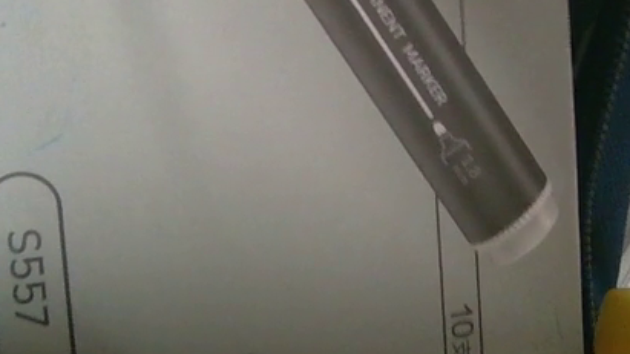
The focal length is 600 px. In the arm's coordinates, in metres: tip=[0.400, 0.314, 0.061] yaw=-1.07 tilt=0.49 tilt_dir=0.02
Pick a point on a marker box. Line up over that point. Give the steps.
Marker box: at (183, 111)
Where the gripper would land: (301, 322)
Gap right in the picture ~ -0.019 m
Gap up in the picture ~ 0.034 m
Picture right, in the arm's axes = (cos(yaw), sin(yaw)) = (cos(-1.07), sin(-1.07)) = (0.480, -0.877)
Picture up, in the arm's axes = (-sin(yaw), cos(yaw)) = (0.877, 0.480)
Move = gap right * picture right + gap up * picture up = -0.019 * (0.480, -0.877) + 0.034 * (0.877, 0.480) = (0.021, 0.033) m
Goal = tip + move = (0.400, 0.314) + (0.021, 0.033) = (0.421, 0.347) m
Distance to move = sqrt(0.021**2 + 0.033**2) = 0.039 m
Already lined up (within 0.02 m)? 0.039 >= 0.02, so no
